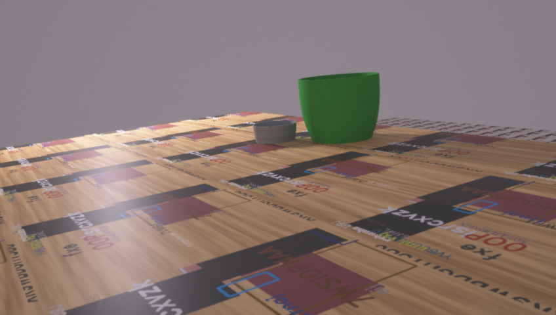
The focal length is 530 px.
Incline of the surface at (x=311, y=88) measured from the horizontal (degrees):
89
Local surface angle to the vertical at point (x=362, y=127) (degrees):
17
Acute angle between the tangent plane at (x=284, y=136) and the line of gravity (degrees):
10
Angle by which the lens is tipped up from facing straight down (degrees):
79
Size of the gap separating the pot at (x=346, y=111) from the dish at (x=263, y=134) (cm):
1.4
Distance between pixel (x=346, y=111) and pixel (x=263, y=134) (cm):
11.9
